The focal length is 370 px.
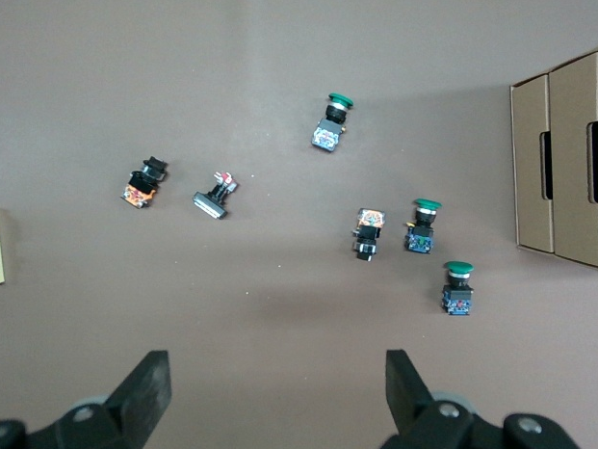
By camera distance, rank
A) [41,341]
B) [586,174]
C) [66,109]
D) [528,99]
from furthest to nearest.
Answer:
[41,341] → [66,109] → [528,99] → [586,174]

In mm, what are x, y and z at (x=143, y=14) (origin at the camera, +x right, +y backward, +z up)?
(-230, -546, 308)

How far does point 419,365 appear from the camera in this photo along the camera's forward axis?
0.59 meters

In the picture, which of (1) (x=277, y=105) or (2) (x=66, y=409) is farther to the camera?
(2) (x=66, y=409)

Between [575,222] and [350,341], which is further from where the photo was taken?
[350,341]

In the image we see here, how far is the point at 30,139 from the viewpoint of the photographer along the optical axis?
567 mm

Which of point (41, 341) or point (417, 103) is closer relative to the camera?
point (417, 103)

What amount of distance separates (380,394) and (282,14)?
1.991ft

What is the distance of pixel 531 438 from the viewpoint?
0.295 ft

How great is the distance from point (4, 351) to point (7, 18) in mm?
515

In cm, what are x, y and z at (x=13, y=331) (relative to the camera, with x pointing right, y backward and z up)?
(-46.4, -60.0, -17.4)

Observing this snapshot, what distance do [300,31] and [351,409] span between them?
0.59 metres

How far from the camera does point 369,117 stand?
0.56 m

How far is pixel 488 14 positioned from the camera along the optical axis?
53.9cm

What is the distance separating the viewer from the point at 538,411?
60.0cm

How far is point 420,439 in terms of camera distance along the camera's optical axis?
3.56 inches

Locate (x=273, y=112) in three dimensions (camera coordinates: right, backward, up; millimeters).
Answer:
(-37, -558, 168)

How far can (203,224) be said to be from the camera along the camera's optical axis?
57.7cm

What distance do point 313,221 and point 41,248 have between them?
1.412ft

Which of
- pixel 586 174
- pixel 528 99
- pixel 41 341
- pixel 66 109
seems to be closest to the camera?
pixel 586 174

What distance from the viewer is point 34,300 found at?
0.59 m

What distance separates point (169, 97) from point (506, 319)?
625 mm

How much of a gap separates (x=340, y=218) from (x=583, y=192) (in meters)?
0.30
